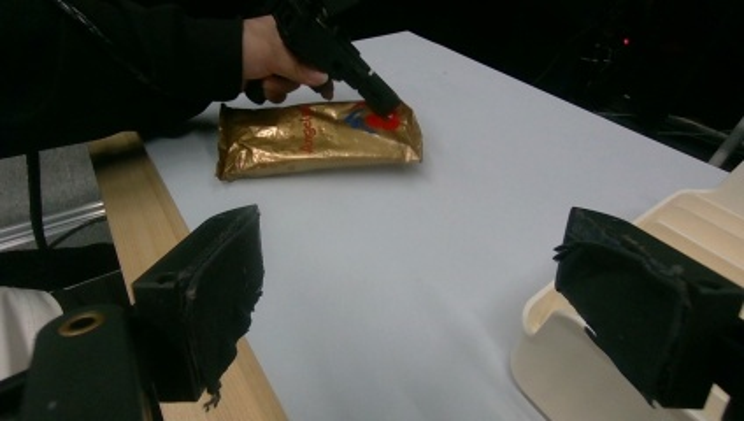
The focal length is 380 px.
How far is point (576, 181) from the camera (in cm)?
38.3
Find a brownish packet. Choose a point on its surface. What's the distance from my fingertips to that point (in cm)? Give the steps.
Where the fingertips would meet: at (401, 232), depth ≈ 11.2 cm
Brownish packet: at (321, 135), depth ≈ 36.2 cm
Forward = object depth - fingertip depth = 36.2 - 11.2 = 25.0 cm
Right of the fingertips ≈ -5.6 cm
Down from the fingertips ≈ -7.7 cm
Total distance = √(forward² + right² + down²) = √(25.0² + (-5.6)² + (-7.7)²) = 26.8 cm
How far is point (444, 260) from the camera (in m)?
0.296
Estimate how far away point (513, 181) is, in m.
0.378
